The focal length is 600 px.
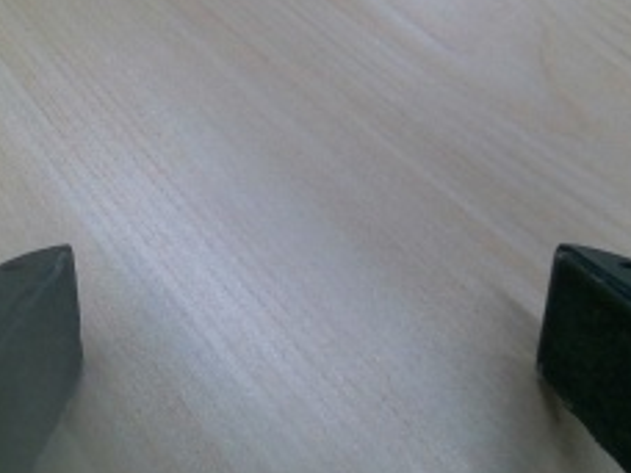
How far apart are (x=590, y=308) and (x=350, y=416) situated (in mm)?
41

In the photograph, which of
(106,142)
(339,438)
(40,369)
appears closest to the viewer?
(40,369)

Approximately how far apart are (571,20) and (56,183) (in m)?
0.126

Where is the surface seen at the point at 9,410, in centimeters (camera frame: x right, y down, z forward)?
(-3.4, 2.0, 6.4)

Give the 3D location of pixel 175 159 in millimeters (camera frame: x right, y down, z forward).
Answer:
(-29, -16, 123)

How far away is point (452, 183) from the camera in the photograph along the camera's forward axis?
0.125 meters

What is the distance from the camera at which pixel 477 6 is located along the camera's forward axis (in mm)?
152

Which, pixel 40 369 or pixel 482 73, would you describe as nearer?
pixel 40 369

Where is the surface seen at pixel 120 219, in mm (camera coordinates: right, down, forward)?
(-38, -3, 115)

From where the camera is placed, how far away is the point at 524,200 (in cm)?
12.5

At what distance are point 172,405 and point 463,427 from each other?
0.158 feet

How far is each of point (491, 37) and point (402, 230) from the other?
59mm

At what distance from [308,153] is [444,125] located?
3.0 cm

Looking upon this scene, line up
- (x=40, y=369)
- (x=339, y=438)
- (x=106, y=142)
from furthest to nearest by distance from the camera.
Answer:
(x=106, y=142) → (x=339, y=438) → (x=40, y=369)

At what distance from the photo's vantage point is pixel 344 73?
0.138 meters

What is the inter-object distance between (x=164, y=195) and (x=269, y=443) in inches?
2.06

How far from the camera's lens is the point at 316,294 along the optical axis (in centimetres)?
11.1

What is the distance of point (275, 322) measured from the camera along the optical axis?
0.108 m

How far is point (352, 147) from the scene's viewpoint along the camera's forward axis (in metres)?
0.128

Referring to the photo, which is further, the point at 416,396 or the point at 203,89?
the point at 203,89

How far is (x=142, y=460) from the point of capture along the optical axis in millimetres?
94

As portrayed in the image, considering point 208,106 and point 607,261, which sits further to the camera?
point 208,106

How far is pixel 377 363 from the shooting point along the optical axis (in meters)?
0.105
